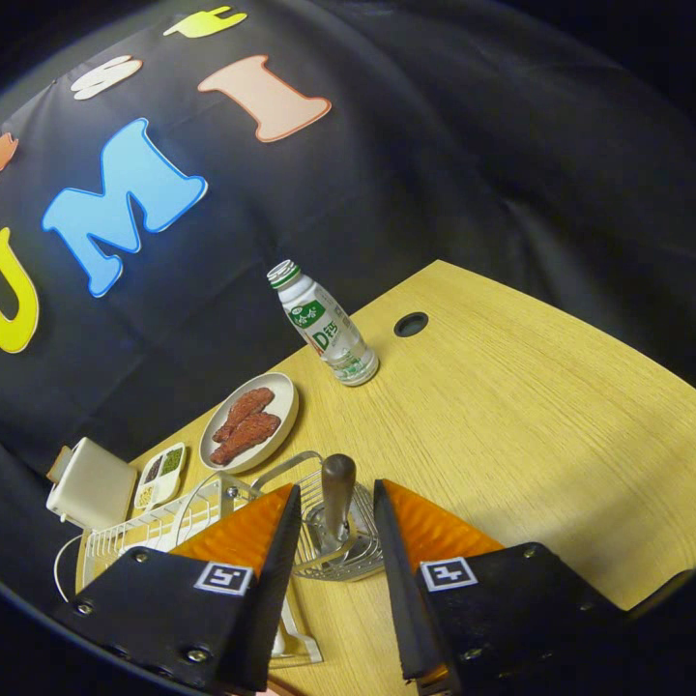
### Give me the width of the plastic bottle, please. I need it in centimeters.
5.8

### Estimate the camera's range to the plastic bottle. I need it in centimeters.
34.6

